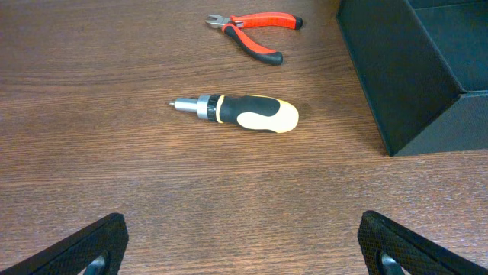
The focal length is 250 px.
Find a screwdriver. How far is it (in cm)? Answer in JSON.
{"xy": [260, 113], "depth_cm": 19.7}
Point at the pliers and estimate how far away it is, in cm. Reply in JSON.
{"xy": [263, 19], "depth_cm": 28.0}
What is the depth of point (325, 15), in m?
0.292
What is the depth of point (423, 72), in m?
0.154
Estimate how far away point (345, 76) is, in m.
0.247
